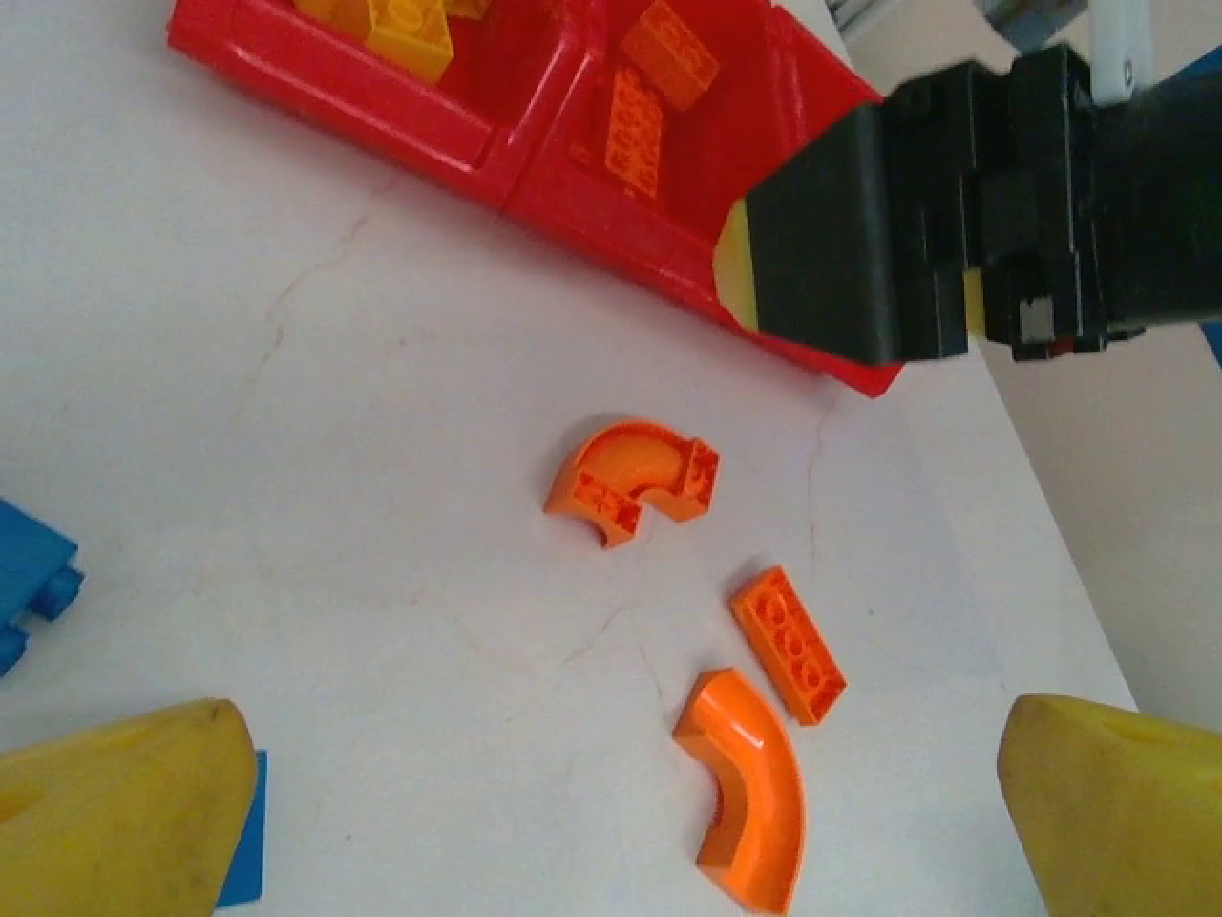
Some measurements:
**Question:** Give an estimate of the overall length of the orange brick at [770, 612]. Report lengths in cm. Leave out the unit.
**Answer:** 6.5

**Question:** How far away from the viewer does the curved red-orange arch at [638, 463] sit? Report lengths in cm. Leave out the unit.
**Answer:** 31.3

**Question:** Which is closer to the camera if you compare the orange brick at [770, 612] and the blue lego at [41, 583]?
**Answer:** blue lego

